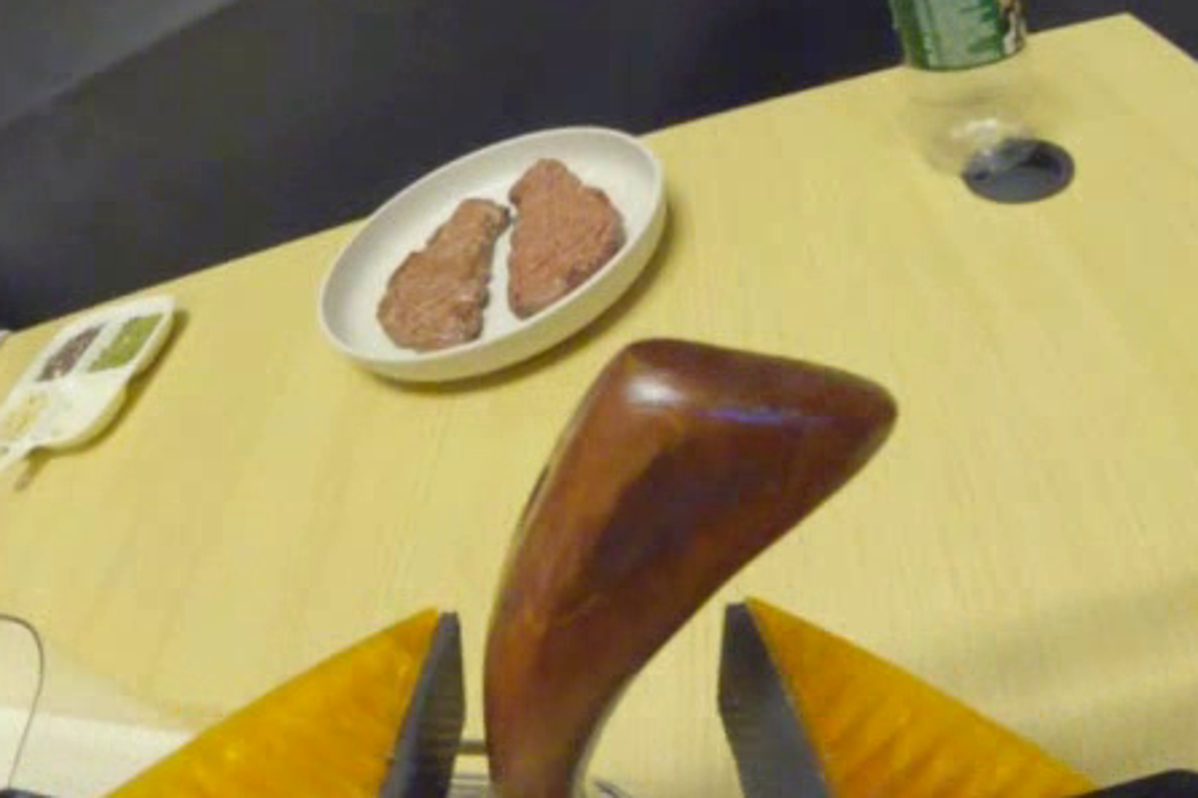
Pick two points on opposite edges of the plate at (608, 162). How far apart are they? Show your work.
Physical size ~ 20.4 cm
Edges: (322, 327), (662, 191)
Apparent size = sqrt((662 - 322)**2 + (327 - 191)**2) = 366 px
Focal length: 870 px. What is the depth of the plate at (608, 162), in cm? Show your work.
Depth = focal length * physical size / apparent size = 870 * 20.4 / 366 = 48.5 cm
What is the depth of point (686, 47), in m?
0.609
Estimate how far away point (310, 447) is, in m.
0.409
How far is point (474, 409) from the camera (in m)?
0.384
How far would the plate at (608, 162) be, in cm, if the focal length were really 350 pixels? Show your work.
Depth = focal length * physical size / apparent size = 350 * 20.4 / 366 = 19.5 cm
